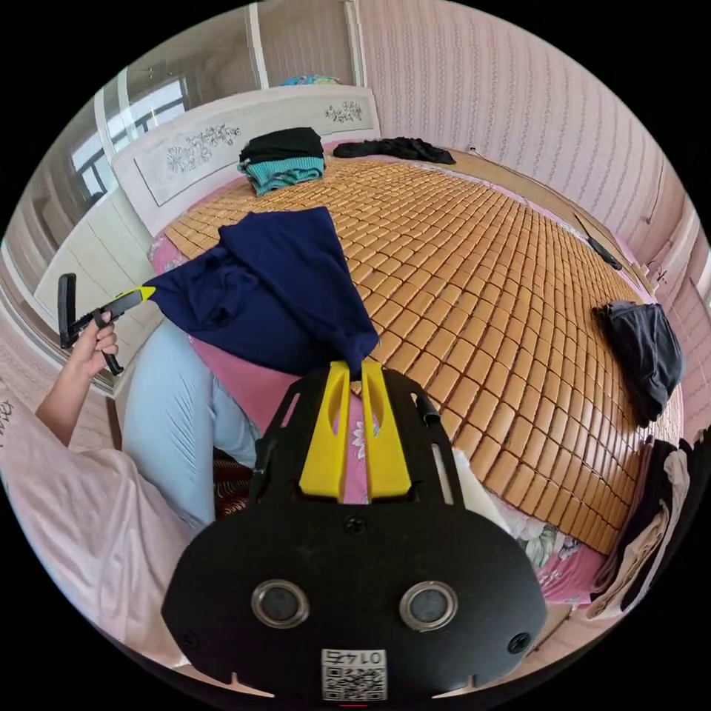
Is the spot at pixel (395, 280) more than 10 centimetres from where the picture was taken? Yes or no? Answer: Yes.
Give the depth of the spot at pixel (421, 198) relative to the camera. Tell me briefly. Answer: Roughly 45.9 centimetres from the viewpoint.
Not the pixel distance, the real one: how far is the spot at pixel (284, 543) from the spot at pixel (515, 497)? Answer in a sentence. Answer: It's about 24.4 centimetres.
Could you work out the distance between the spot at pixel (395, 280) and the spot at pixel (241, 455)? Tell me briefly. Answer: Around 60.1 centimetres, point to point.
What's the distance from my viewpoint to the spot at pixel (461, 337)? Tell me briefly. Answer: Somewhere near 24.7 centimetres.
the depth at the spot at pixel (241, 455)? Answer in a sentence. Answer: Its depth is about 51.8 centimetres.
